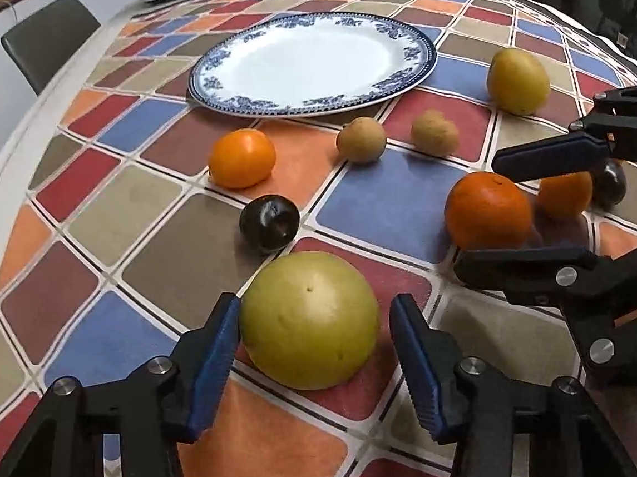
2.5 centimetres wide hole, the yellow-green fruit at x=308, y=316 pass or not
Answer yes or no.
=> no
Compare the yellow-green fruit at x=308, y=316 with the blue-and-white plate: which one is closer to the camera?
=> the yellow-green fruit
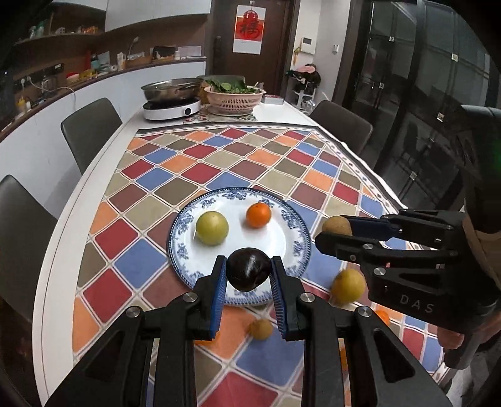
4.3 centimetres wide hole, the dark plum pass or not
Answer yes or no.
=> yes
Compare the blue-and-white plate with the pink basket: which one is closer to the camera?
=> the blue-and-white plate
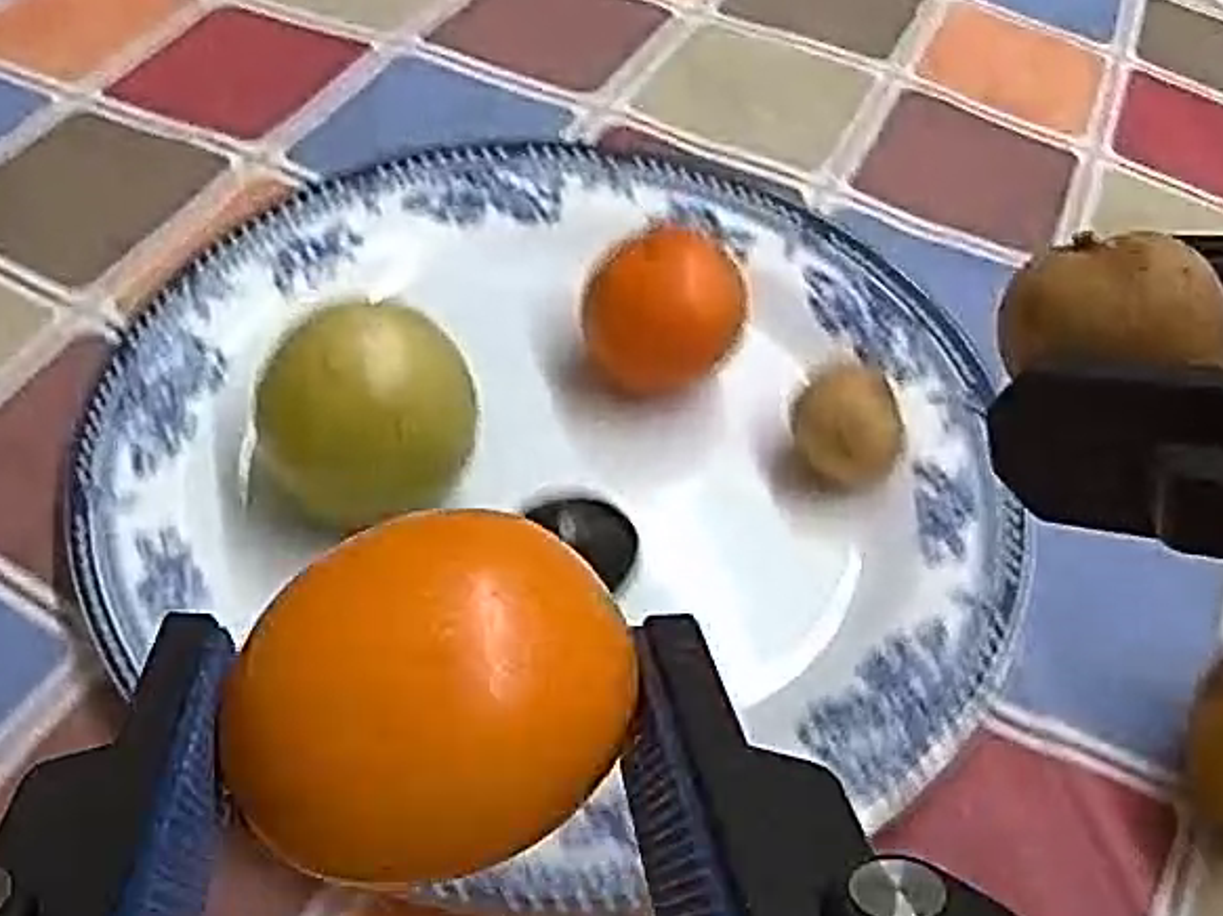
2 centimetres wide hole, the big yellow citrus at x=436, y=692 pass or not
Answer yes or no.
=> no
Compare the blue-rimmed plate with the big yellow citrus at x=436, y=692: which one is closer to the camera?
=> the big yellow citrus
